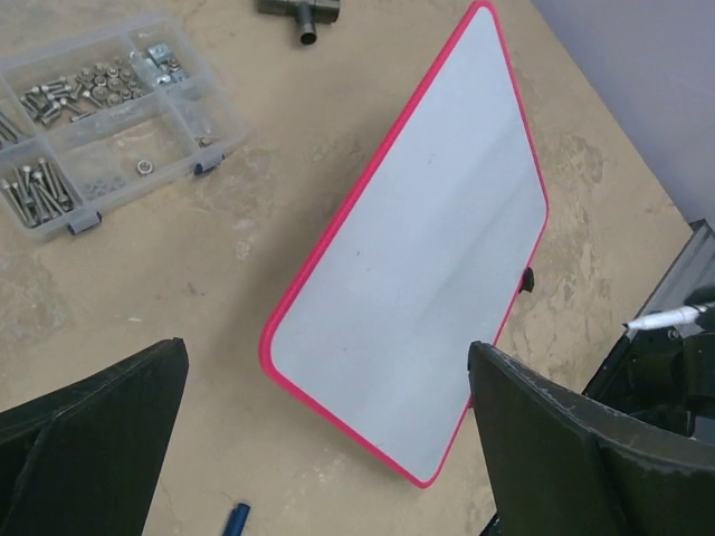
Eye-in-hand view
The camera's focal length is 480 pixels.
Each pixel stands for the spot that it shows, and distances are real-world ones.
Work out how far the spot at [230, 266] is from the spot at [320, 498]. 226mm
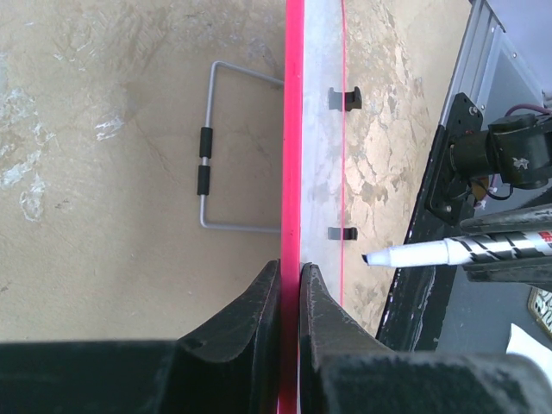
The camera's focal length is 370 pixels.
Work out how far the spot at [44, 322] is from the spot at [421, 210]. 427mm
